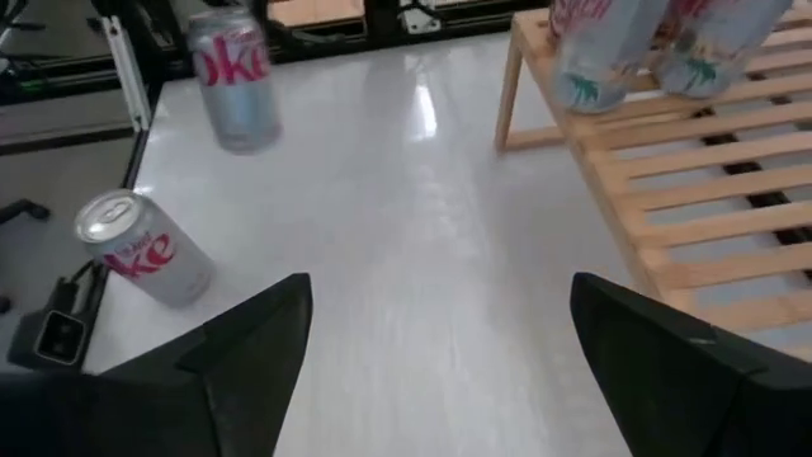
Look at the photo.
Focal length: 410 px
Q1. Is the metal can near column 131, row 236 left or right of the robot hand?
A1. left

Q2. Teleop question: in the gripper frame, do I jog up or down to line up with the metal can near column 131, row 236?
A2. down

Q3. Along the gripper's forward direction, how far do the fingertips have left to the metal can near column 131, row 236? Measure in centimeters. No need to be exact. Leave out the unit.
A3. 22

